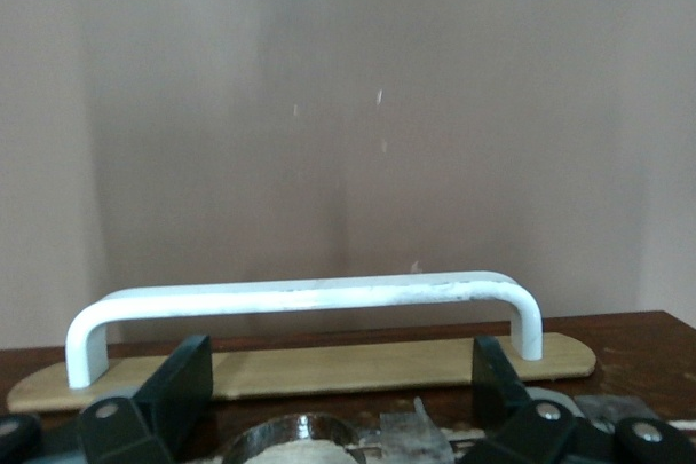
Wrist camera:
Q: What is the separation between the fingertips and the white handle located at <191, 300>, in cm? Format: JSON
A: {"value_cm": 6.1}
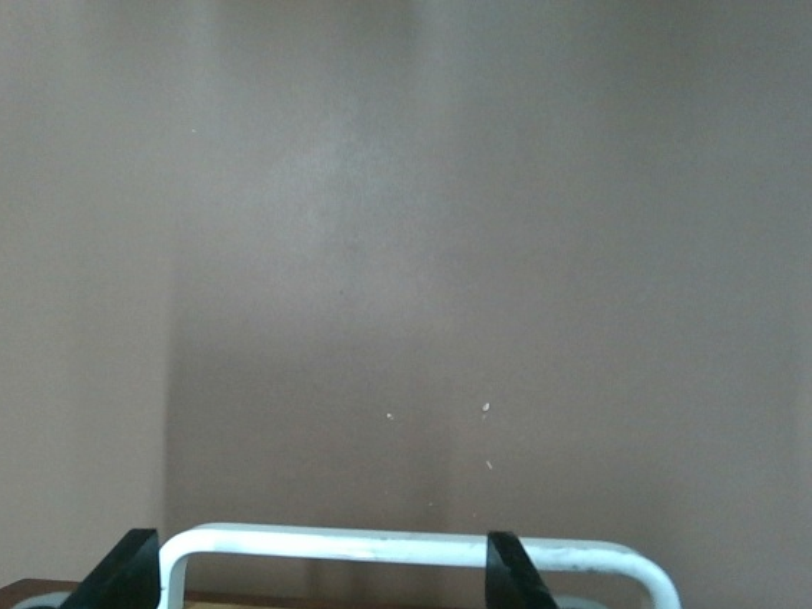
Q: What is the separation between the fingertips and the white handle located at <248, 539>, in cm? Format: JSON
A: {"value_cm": 3.4}
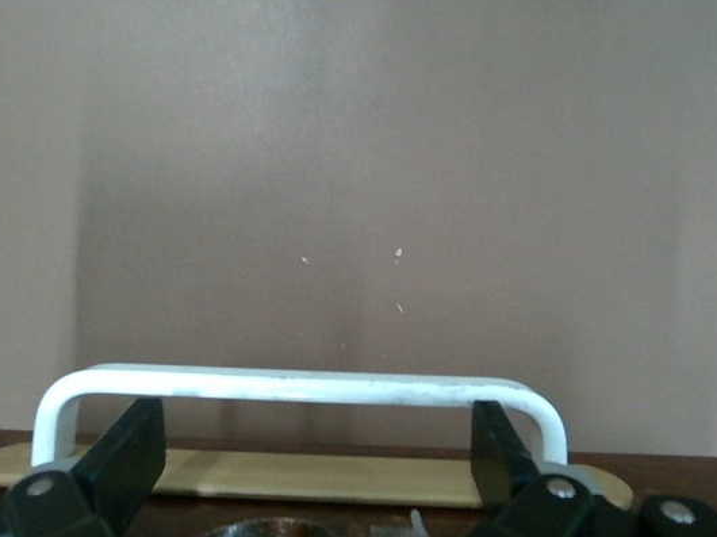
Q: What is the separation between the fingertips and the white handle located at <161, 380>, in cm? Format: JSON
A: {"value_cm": 5.1}
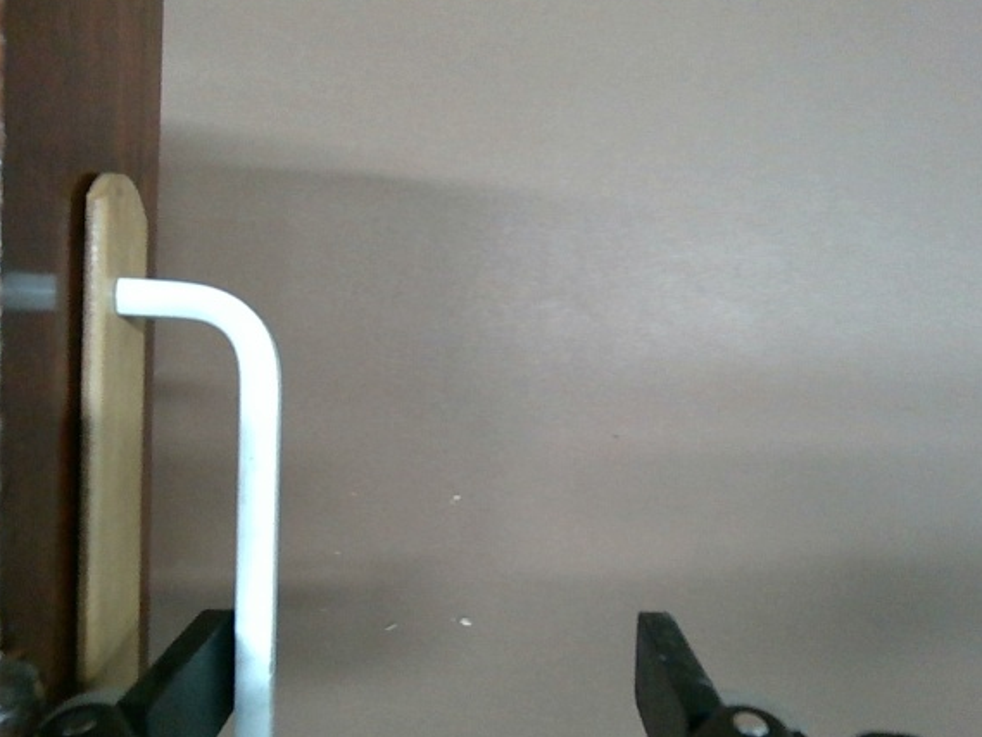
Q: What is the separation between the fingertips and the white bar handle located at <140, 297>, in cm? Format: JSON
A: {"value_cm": 10.5}
